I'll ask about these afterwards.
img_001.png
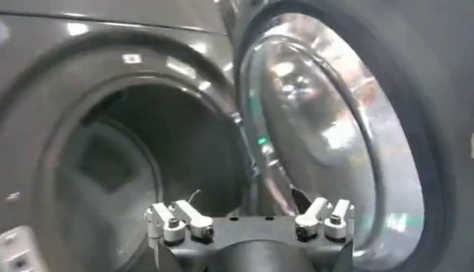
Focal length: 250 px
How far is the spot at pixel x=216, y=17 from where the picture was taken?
~71.8 centimeters.
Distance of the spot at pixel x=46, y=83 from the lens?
~33.1 centimeters.
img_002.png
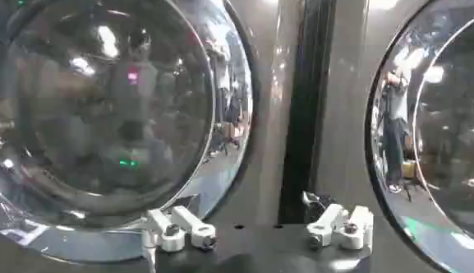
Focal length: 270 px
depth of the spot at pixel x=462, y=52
~52.5 centimeters.
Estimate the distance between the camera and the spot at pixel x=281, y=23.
~51.0 centimeters.
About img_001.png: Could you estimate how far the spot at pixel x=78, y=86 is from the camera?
~36.2 centimeters.
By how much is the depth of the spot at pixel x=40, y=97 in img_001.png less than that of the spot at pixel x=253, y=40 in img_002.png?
18.7 centimeters.
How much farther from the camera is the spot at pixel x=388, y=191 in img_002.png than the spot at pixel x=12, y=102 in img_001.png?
20.6 centimeters.
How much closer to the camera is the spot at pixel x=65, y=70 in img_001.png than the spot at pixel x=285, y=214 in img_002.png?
18.4 centimeters.
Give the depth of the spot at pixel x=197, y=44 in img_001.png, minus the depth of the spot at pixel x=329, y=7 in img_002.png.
12.0 centimeters.
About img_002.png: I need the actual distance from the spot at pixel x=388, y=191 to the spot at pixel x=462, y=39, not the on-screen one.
~32.8 centimeters.
